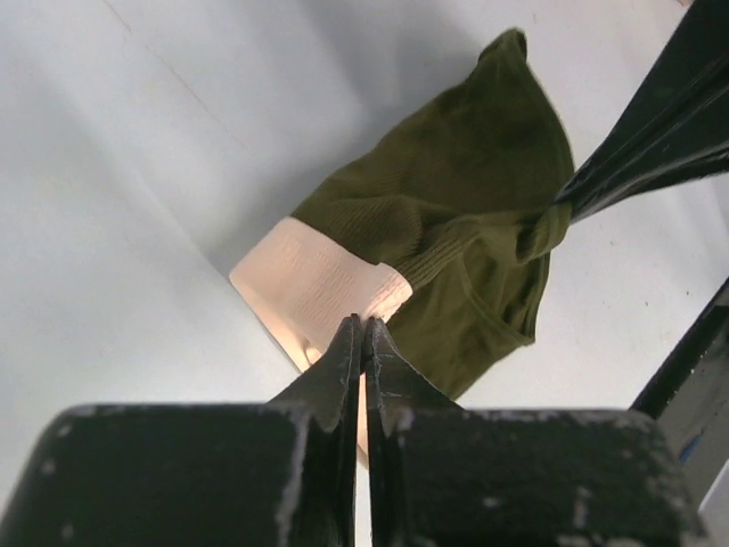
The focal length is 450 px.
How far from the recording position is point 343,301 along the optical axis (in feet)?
0.538

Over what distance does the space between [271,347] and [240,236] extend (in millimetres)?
62

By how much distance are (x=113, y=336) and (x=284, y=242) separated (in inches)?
3.89

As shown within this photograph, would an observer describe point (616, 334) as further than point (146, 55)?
Yes

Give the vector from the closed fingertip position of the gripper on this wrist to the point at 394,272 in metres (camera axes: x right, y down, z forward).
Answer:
(0.012, -0.017, 0.009)

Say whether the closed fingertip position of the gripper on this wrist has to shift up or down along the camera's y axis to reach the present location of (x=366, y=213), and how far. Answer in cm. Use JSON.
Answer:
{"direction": "up", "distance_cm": 4.2}

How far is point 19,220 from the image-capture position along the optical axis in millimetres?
191

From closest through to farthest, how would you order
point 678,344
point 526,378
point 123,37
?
point 123,37 → point 526,378 → point 678,344

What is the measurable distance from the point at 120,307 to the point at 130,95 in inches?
3.98

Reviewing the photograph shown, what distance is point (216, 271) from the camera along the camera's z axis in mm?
228

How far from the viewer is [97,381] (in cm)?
20.5

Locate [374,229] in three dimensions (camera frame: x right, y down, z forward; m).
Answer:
(0.003, -0.017, 0.180)

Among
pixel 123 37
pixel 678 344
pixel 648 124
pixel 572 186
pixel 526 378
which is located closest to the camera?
pixel 648 124

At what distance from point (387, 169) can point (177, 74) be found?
114 millimetres

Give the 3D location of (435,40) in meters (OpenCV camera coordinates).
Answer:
(0.046, -0.150, 0.285)

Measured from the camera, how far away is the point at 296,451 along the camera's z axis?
3.4cm

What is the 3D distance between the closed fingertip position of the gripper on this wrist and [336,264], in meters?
0.033

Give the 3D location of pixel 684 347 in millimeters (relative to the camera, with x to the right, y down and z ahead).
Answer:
(312, 75, 424)

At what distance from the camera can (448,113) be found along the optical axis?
25.8 cm

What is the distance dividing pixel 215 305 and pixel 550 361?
254 millimetres

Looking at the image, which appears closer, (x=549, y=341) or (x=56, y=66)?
(x=56, y=66)

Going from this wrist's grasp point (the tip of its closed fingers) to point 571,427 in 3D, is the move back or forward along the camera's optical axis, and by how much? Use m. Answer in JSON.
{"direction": "back", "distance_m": 0.117}

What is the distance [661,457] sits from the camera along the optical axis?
3.1 centimetres

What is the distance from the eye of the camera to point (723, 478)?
449 millimetres

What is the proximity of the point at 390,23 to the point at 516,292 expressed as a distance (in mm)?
193

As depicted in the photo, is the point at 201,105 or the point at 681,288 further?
the point at 681,288

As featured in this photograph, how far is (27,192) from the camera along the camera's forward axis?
192 mm
